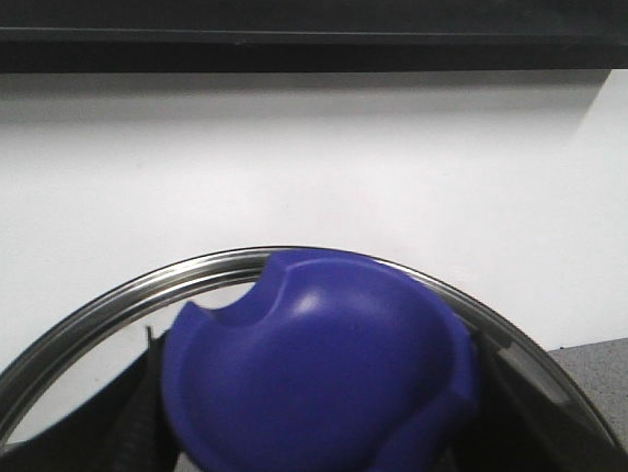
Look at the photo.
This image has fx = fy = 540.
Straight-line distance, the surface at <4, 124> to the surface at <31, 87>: 2.8 cm.
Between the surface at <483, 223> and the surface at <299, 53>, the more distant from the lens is the surface at <483, 223>.
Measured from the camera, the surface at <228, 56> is 28.3 cm away.
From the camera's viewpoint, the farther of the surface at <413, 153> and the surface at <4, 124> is the surface at <413, 153>.
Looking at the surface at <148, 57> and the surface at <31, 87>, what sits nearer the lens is the surface at <148, 57>.
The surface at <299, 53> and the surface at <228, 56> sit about 3.9 cm from each other.
